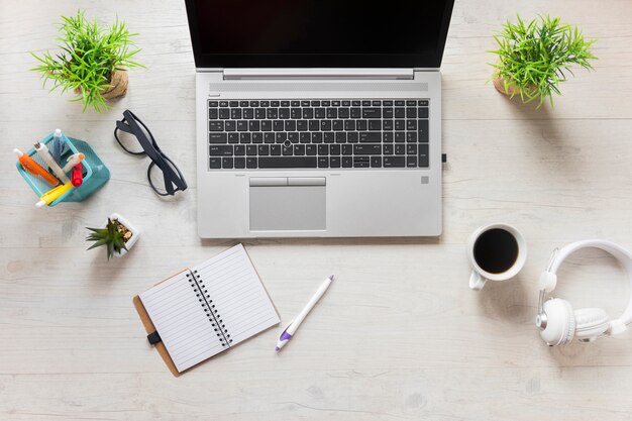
How long would the laptop keyboard be if I held it up to a ruler?
1: 8.9 inches
2: 12.5 inches
2: 12.5 inches
I want to know how far the teal pencil holder seen at (89, 171) is from the eyeglasses seen at (151, 151).
1: 2.2 inches
2: 3.7 inches
2: 3.7 inches
how wide the teal pencil holder is?
1: 2.0 inches
2: 6.5 inches
3: 1.1 inches
4: 3.6 inches
4: 3.6 inches
The notebook page seen at (182, 321) — real length?
1: 5.1 inches
2: 3.1 inches
1: 5.1 inches
